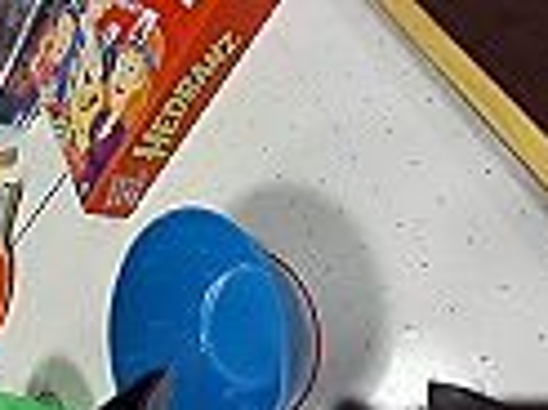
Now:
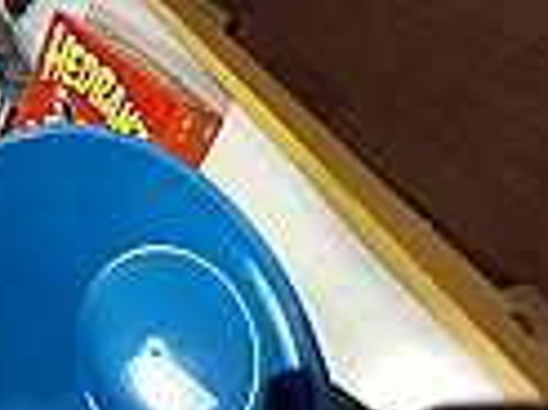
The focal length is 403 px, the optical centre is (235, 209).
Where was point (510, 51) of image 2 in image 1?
out of view
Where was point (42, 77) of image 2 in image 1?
out of view
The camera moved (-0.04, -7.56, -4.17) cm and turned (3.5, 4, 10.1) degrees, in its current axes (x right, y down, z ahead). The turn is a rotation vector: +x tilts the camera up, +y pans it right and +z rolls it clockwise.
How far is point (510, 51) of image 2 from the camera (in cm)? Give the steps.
Same point in image 1: out of view, so can't triangulate
Depth ≈ 84.5 cm
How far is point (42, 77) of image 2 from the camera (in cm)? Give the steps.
Same point in image 1: out of view, so can't triangulate
Depth ≈ 43.2 cm
